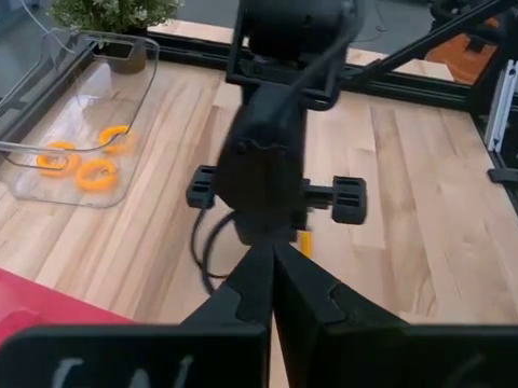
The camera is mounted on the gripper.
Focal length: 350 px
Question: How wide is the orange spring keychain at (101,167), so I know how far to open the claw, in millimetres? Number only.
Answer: 53

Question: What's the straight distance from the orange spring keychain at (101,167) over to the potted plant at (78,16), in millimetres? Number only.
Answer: 240

